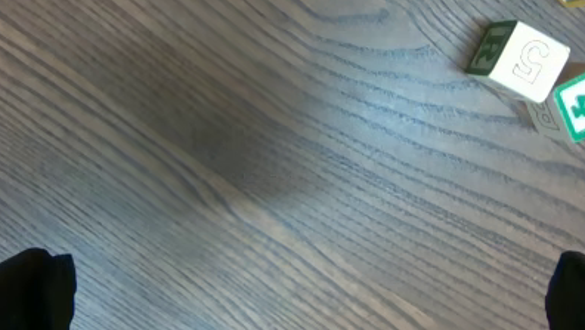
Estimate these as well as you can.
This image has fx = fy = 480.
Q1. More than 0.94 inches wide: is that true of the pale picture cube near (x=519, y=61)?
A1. yes

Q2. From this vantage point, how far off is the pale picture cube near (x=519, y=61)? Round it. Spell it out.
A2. nine inches

